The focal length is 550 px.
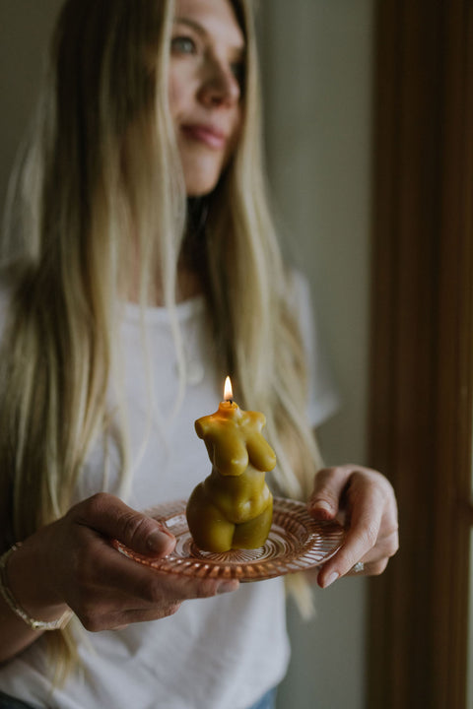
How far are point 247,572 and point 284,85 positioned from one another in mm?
958

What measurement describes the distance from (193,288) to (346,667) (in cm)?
71

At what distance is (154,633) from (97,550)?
0.29 metres

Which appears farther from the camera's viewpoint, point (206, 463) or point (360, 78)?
point (360, 78)

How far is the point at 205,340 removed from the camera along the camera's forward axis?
78cm

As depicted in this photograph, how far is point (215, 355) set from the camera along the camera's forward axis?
0.78m

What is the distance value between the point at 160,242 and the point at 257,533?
449mm

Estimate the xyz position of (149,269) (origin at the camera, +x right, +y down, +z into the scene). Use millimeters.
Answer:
(-121, -118, 759)

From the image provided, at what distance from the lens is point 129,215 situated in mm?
764

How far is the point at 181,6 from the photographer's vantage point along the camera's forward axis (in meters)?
0.71

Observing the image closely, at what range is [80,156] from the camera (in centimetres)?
77

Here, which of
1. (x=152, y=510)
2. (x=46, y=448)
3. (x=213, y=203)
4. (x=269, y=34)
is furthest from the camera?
(x=269, y=34)

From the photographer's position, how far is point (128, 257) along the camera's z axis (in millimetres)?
768

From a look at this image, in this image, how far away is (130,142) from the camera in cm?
75

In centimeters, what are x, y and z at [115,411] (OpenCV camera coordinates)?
(-15, 7, 69)

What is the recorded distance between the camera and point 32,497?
65cm

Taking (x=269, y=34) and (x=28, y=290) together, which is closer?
(x=28, y=290)

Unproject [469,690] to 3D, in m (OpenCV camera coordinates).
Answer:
(0.32, 0.46, 0.76)

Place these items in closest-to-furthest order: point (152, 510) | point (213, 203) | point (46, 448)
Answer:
point (152, 510) < point (46, 448) < point (213, 203)

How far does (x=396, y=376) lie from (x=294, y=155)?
488 millimetres

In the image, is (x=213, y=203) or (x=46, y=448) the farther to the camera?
(x=213, y=203)

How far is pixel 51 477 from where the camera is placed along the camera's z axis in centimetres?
65

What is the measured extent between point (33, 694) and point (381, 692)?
0.55 meters
